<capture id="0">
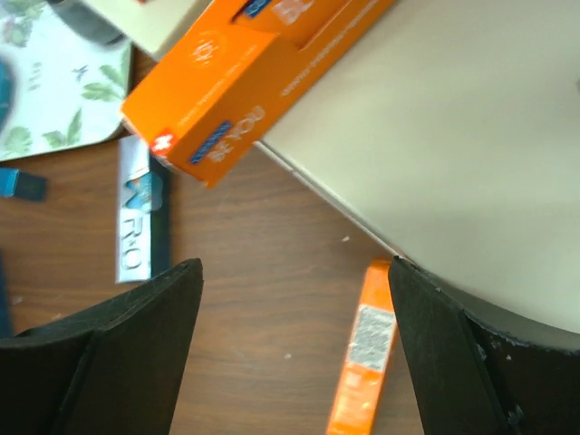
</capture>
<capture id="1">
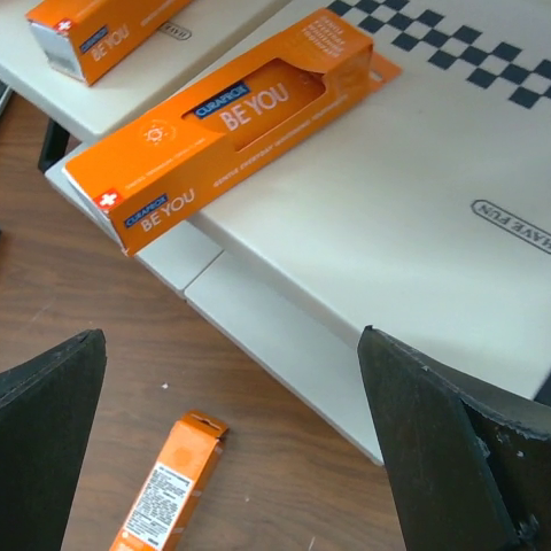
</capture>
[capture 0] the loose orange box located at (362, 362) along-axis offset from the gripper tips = 2.8 cm.
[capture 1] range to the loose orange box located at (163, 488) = 35.3 cm.
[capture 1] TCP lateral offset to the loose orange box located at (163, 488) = 5.5 cm left.
